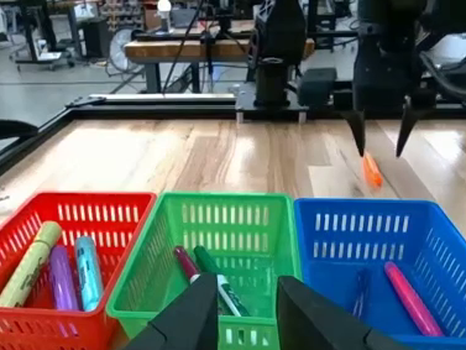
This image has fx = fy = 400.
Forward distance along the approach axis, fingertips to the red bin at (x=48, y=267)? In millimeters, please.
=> 202 millimeters.
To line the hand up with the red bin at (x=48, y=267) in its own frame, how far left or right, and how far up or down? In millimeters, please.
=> Left: 151 millimeters, then down: 91 millimeters.
